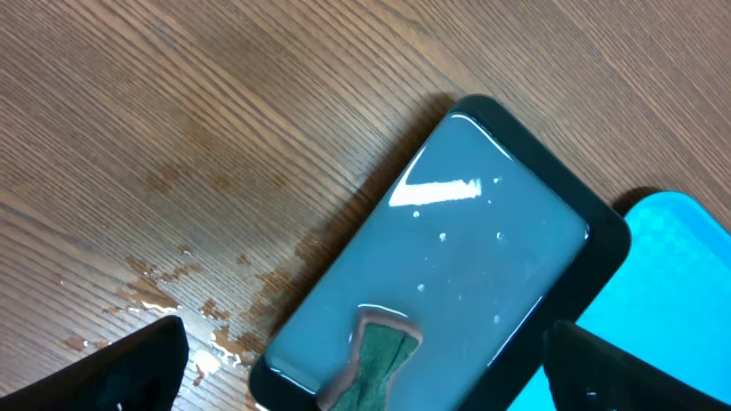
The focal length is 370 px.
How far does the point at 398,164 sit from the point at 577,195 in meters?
0.146

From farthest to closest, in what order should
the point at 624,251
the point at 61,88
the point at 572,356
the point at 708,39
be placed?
the point at 708,39 → the point at 624,251 → the point at 61,88 → the point at 572,356

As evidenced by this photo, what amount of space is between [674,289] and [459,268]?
221mm

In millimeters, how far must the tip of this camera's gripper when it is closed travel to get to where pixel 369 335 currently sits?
199

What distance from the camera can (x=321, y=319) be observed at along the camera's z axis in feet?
0.965

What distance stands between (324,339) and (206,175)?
0.157 metres

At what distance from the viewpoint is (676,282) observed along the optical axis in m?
0.348

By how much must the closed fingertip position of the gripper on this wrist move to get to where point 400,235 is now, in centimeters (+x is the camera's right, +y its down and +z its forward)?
(2.7, -1.1, 20.0)

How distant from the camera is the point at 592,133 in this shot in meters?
0.316

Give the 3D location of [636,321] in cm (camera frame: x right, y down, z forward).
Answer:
(25.4, 10.8, 34.6)

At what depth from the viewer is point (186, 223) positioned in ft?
0.895

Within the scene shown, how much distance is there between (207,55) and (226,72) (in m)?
0.017

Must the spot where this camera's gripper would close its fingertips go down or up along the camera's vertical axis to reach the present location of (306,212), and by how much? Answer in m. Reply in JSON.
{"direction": "up", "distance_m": 0.029}

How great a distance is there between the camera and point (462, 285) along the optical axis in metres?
0.311

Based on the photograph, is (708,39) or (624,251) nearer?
(624,251)

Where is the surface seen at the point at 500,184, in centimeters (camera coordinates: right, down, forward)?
(10.9, -1.8, 30.3)

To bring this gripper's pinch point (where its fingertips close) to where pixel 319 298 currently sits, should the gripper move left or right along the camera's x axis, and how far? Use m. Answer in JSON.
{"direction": "left", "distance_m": 0.037}

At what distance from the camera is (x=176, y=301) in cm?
27.9

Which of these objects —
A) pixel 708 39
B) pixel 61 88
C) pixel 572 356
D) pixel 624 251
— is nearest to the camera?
pixel 572 356

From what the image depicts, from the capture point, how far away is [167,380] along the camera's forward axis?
8.7 cm

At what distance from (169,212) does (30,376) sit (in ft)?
0.518

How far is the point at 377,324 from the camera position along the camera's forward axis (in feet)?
0.945

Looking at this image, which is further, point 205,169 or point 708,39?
point 708,39

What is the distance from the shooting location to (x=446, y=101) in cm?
29.2

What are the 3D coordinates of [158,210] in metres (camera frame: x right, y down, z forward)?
(-0.152, 0.003, 0.268)

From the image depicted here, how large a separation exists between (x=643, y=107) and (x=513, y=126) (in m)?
0.150

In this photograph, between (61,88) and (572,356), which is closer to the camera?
(572,356)
